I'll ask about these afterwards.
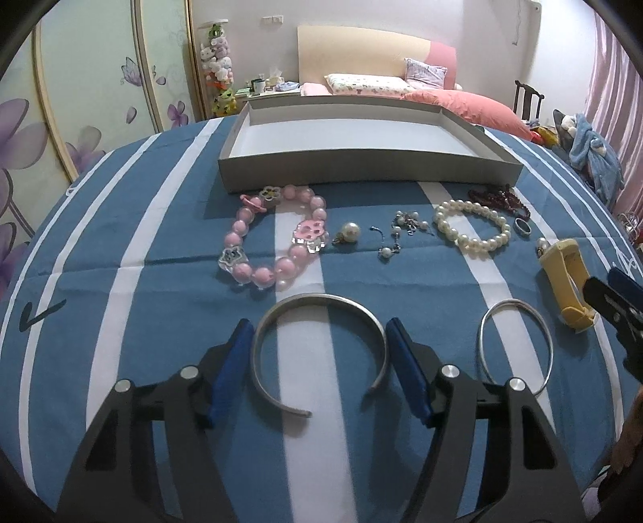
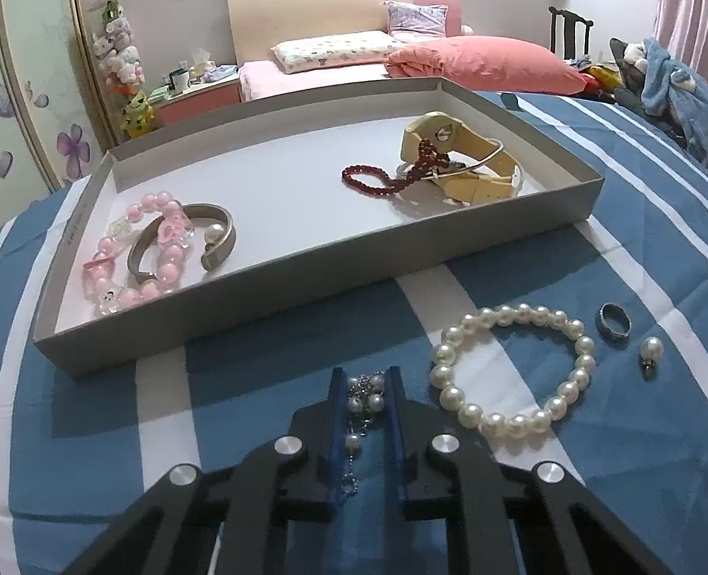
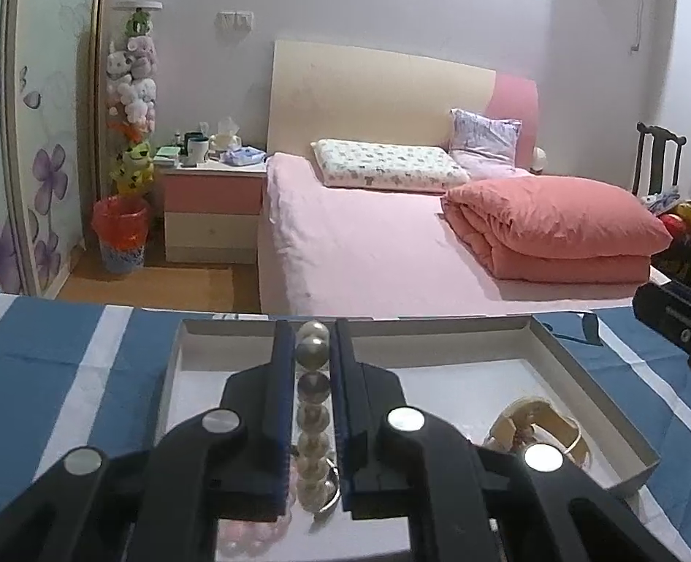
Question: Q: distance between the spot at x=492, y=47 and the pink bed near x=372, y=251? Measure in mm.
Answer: 1581

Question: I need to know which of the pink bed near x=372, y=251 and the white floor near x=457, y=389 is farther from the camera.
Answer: pink bed

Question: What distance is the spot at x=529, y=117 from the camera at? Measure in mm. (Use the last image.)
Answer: 2252

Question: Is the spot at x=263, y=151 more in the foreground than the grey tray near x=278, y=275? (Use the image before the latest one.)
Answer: Nope.

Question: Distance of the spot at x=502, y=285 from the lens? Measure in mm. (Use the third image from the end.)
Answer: 141

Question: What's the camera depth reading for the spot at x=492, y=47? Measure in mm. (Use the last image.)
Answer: 2116

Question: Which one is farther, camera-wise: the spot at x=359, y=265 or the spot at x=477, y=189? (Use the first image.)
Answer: spot at x=477, y=189

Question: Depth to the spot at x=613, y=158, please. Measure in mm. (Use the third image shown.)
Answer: 2595

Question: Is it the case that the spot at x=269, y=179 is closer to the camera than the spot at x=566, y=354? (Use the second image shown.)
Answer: Nope.

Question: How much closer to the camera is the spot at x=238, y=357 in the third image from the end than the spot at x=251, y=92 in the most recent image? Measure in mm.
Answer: 1904

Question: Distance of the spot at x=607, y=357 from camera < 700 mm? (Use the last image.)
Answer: Yep.

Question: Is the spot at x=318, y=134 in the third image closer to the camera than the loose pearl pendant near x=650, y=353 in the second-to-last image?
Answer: Nope.

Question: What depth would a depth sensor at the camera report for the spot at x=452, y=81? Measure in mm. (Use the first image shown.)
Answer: 1631

